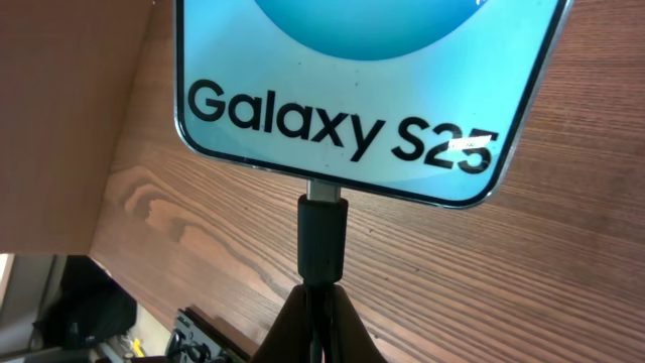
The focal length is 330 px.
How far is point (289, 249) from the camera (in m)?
0.423
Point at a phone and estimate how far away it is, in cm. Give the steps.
Location: (366, 95)
Opposite edges: (175, 103), (530, 103)
Size in pixels = 530 - 175 = 355 px
True size ≈ 6.9 cm
Distance from the camera = focal length · true size / size in pixels = 330 · 6.9 / 355 = 6.4 cm
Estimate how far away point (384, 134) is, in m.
0.063
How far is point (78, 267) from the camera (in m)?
2.069
